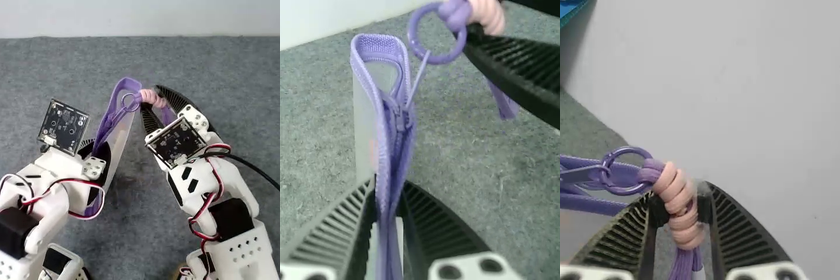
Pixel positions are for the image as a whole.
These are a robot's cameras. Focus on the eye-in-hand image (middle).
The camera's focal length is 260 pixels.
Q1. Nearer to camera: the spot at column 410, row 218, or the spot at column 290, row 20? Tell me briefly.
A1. The spot at column 410, row 218.

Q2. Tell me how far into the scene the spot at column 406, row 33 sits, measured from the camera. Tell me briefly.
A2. Depth: 48.8 centimeters.

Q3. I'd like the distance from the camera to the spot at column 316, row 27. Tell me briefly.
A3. I'd estimate 45.2 centimeters.

